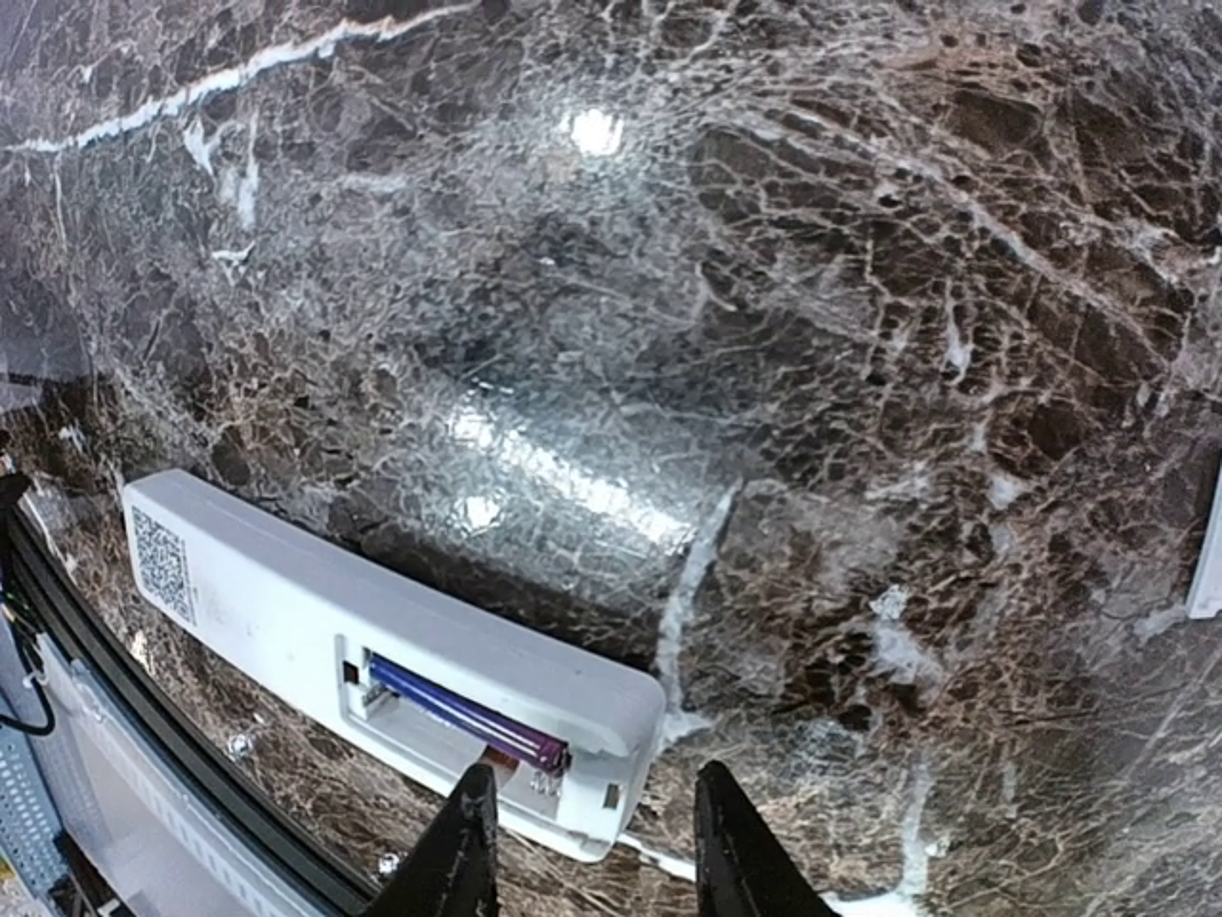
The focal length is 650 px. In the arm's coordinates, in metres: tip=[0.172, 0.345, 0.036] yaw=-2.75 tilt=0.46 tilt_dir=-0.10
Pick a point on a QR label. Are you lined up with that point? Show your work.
QR label: at (159, 549)
Going straight down, the gripper lands at: (612, 766)
Offset right in the image ≈ -0.123 m
Offset up in the image ≈ 0.018 m
Image right, in the arm's axes = (cos(yaw), sin(yaw)) = (cos(-2.75), sin(-2.75)) = (-0.924, -0.382)
Image up, in the arm's axes = (-sin(yaw), cos(yaw)) = (0.382, -0.924)
Move = offset right × image right + offset up × image up = -0.123 × (-0.924, -0.382) + 0.018 × (0.382, -0.924) = (0.121, 0.030) m
Goal = tip + move = (0.172, 0.345) + (0.121, 0.030) = (0.293, 0.375) m
Distance to move = √(0.121² + 0.030²) = 0.125 m
Lined up (within 0.02 m)? 0.125 ≥ 0.02, so no
